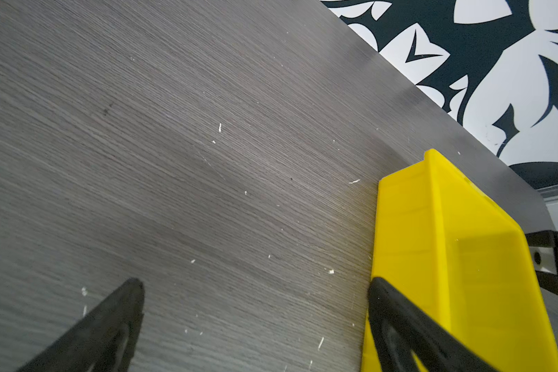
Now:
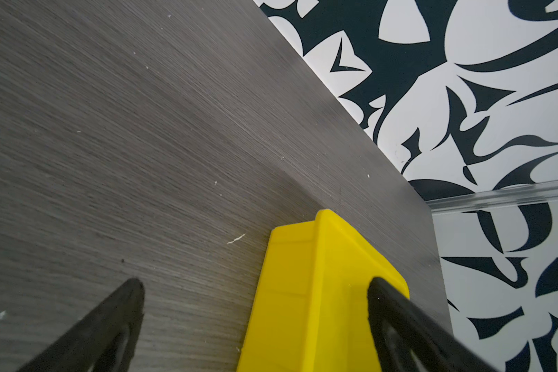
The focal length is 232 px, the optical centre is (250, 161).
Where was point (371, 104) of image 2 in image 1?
[452, 86]
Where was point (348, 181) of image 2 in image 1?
hidden
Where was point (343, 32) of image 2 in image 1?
[416, 24]
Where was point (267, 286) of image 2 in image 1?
[386, 213]
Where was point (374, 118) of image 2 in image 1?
[457, 100]
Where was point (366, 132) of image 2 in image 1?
[449, 114]
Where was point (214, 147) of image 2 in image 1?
[328, 116]
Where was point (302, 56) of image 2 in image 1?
[378, 51]
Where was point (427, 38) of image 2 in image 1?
[508, 13]
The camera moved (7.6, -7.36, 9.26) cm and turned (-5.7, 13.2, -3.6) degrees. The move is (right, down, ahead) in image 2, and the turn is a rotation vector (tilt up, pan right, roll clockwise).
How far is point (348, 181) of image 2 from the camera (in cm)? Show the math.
In image 1: hidden, so can't triangulate
Depth ≈ 43.6 cm
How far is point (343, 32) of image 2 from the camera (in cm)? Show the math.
In image 1: (416, 24)
Lens distortion: small, but non-square pixels can throw off triangulation
Depth ≈ 42.3 cm
